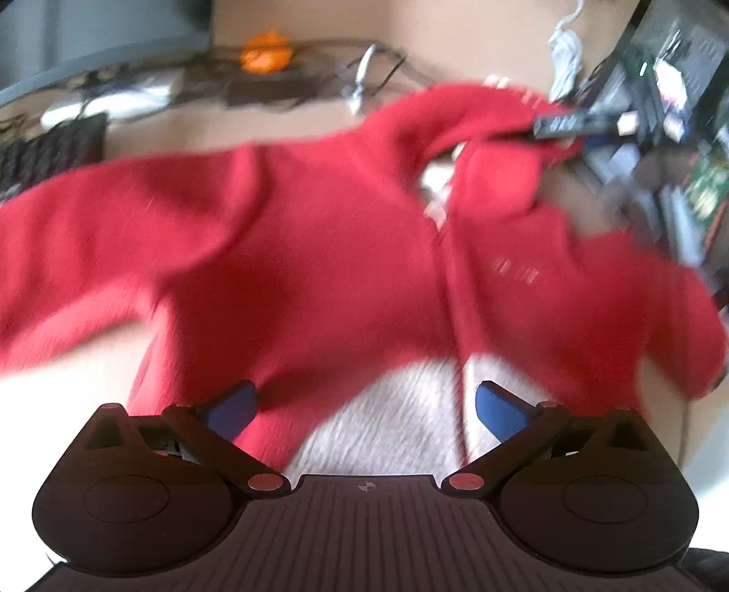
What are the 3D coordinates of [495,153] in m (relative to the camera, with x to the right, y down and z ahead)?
(0.107, -0.126, 0.256)

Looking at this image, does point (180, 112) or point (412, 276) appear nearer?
point (412, 276)

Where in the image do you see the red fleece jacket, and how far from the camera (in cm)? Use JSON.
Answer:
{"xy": [319, 236], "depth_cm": 21.9}

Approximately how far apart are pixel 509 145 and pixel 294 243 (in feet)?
0.652

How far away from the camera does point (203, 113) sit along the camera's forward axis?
11.55 inches

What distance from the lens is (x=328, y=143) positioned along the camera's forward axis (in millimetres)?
263

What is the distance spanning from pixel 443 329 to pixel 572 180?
0.396 meters

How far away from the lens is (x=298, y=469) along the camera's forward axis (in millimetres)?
152

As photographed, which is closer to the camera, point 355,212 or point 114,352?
point 114,352

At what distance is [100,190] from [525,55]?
53.4 cm

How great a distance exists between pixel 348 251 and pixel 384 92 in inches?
11.63

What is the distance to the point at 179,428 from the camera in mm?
78

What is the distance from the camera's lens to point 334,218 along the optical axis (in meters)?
0.230

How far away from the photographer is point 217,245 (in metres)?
0.192

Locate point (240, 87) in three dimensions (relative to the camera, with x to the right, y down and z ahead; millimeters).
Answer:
(-133, -227, 292)

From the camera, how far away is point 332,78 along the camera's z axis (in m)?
0.343

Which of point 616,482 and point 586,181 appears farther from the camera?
point 586,181

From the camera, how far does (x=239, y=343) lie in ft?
0.570
